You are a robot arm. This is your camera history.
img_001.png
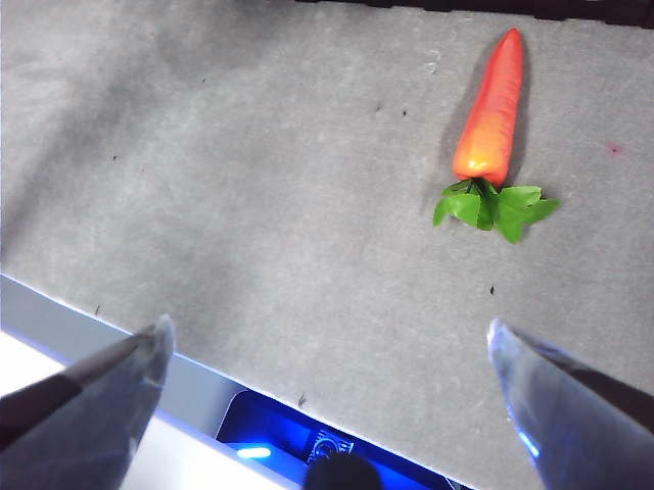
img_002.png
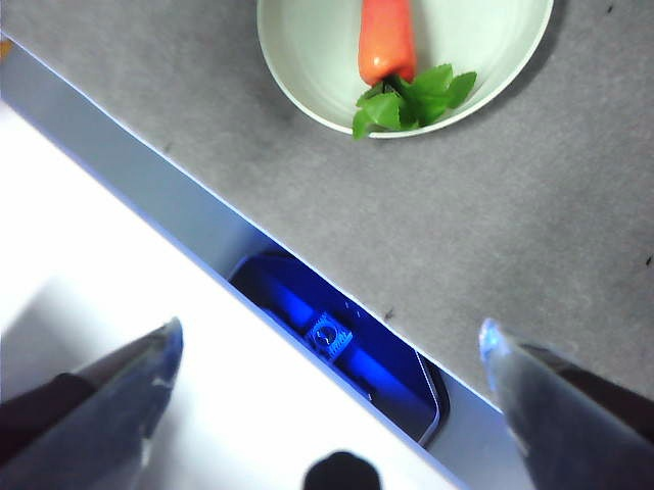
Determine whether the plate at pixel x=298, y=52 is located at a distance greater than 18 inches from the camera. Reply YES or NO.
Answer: NO
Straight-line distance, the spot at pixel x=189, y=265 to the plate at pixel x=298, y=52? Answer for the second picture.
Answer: Measured in 3D, the distance from the spot at pixel x=189, y=265 to the plate at pixel x=298, y=52 is 7.3 inches.
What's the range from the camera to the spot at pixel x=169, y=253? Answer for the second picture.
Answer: The image puts the spot at pixel x=169, y=253 at a depth of 14.3 inches.
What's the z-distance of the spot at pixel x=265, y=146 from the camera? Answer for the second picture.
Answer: The camera is separated from the spot at pixel x=265, y=146 by 13.9 inches.
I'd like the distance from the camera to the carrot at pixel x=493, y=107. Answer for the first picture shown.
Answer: The carrot at pixel x=493, y=107 sits 13.3 inches from the camera.
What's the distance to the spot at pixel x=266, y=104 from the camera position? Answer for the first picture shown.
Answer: Relative to the camera, the spot at pixel x=266, y=104 sits at a depth of 17.4 inches.
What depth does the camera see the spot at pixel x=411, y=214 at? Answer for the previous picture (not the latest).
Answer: The spot at pixel x=411, y=214 appears at a camera distance of 14.5 inches.
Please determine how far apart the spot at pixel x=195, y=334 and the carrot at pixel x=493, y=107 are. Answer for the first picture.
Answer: The estimated distance from the carrot at pixel x=493, y=107 to the spot at pixel x=195, y=334 is 11.8 inches.
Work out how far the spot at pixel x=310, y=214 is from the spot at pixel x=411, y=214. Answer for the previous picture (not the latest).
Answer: In the real scene, the spot at pixel x=310, y=214 and the spot at pixel x=411, y=214 are separated by 3.4 inches, point to point.
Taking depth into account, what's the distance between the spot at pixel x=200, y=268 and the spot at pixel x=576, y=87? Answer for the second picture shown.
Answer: The distance separating the spot at pixel x=200, y=268 and the spot at pixel x=576, y=87 is roughly 11.6 inches.
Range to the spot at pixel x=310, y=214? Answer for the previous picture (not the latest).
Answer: The distance between the lens and the spot at pixel x=310, y=214 is 15.5 inches.
